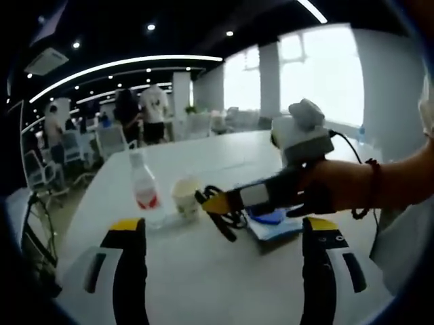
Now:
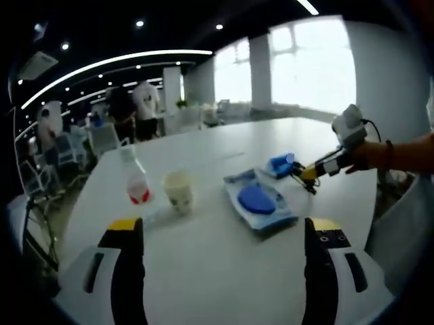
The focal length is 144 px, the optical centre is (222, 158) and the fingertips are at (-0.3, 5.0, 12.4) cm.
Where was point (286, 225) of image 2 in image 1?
[293, 237]
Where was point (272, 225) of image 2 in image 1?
[279, 236]
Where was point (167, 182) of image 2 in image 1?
[176, 190]
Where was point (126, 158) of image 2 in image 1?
[135, 163]
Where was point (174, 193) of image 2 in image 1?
[182, 201]
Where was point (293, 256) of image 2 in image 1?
[298, 268]
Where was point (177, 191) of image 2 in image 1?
[185, 199]
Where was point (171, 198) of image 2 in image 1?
[179, 205]
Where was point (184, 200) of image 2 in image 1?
[192, 208]
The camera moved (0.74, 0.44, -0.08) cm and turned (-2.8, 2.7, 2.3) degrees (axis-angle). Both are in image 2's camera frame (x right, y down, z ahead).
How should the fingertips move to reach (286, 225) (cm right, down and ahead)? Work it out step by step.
Match in image 1: (293, 237)
Lens distortion: too large to triangulate
Depth by eye ≈ 25.4 cm
Right of the camera ≈ 13.2 cm
Down from the camera ≈ 13.9 cm
From the fingertips = (right, down, depth) - fingertips = (13.2, 13.9, 25.4) - (-0.3, 5.0, 12.4) = (13.5, 8.9, 13.0) cm
If I closed now, would that point be between the fingertips? no
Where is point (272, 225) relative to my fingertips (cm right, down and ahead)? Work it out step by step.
Match in image 1: (279, 236)
Lens distortion: too large to triangulate
Depth by eye ≈ 23.5 cm
Right of the camera ≈ 9.2 cm
Down from the camera ≈ 12.4 cm
From the fingertips = (right, down, depth) - fingertips = (9.2, 12.4, 23.5) - (-0.3, 5.0, 12.4) = (9.5, 7.4, 11.1) cm
If I closed now, would that point be between the fingertips? no
